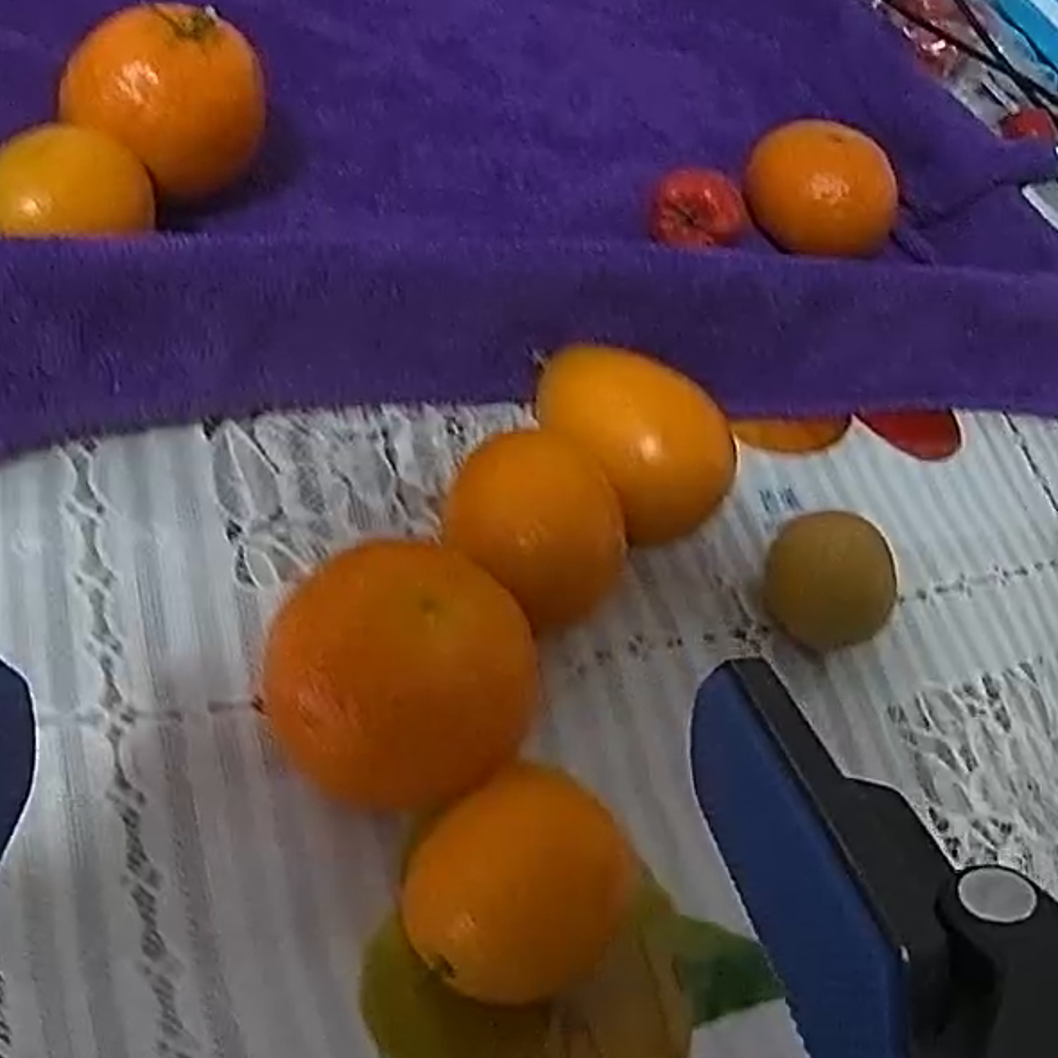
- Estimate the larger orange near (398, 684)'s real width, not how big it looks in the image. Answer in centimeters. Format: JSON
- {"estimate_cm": 4.0}
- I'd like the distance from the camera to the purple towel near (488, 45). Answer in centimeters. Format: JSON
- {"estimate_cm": 31.5}
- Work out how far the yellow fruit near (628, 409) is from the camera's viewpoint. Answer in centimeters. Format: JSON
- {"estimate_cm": 19.9}
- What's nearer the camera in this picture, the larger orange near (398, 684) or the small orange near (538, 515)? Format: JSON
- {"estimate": "larger orange"}
